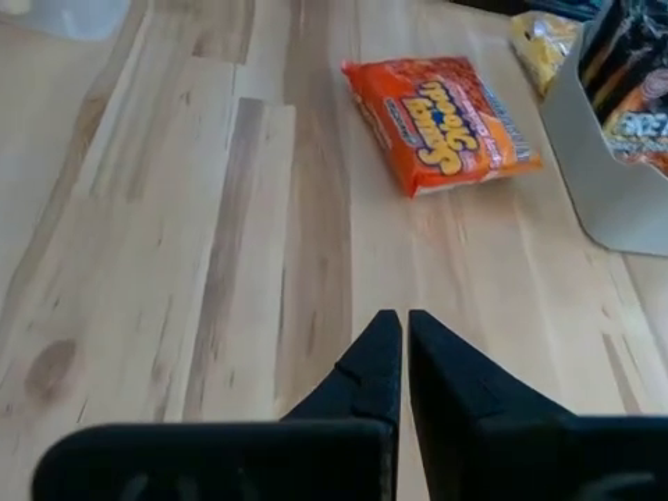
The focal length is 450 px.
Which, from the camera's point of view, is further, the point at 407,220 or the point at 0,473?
the point at 407,220

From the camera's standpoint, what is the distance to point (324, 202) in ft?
1.051

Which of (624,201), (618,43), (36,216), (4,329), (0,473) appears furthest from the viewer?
(618,43)

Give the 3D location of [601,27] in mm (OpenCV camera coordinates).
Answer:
(222, -185, 357)

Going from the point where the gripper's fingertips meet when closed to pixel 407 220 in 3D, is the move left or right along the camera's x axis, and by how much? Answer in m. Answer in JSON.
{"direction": "right", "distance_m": 0.035}

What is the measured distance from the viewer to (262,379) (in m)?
0.247

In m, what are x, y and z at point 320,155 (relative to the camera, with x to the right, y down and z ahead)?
(-0.009, -0.072, 0.344)

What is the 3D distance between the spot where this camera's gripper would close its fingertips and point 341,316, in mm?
169

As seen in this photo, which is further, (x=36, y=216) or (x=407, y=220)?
(x=407, y=220)

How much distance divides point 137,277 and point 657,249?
37.9 cm

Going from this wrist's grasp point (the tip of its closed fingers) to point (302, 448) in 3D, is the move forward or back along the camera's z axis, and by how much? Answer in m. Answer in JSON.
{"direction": "back", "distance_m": 0.073}

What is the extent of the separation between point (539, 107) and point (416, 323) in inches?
16.33

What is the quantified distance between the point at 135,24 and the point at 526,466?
0.437 m

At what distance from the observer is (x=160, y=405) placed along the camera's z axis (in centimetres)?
23.1

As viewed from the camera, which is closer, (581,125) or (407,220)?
(407,220)

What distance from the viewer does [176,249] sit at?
279 millimetres

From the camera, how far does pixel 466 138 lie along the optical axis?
0.329m

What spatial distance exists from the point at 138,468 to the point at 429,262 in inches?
11.22

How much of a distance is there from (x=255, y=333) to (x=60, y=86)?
0.760 feet

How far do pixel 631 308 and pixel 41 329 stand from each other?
38.0 centimetres

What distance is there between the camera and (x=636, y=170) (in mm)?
298

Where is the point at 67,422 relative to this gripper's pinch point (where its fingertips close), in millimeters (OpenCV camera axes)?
(-143, 63, 112)

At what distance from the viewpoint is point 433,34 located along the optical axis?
46.6 centimetres

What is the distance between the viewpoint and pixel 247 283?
0.906 feet

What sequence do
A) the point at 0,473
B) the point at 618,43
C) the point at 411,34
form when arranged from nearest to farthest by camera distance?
the point at 0,473
the point at 618,43
the point at 411,34

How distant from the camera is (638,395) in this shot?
283 millimetres

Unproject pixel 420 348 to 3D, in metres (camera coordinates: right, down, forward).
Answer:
(0.016, 0.018, 0.084)
